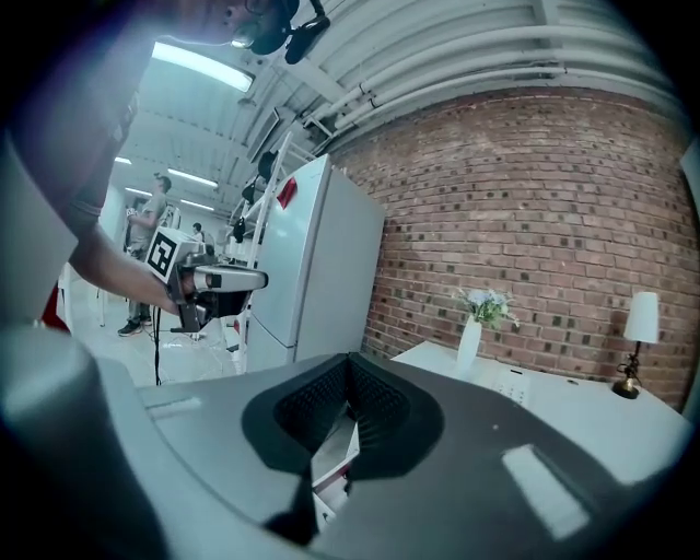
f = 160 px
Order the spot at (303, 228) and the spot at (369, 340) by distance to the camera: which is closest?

The spot at (303, 228).

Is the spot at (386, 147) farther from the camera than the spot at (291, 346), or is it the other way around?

The spot at (386, 147) is the farther one.

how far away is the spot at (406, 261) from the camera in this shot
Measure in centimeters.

Looks like 97.4 cm.

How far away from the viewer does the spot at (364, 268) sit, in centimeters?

I'd estimate 94.3 cm.

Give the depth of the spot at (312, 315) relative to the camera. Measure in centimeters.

It's 69.8 cm away.

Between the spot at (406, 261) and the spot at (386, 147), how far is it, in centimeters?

104.2 cm

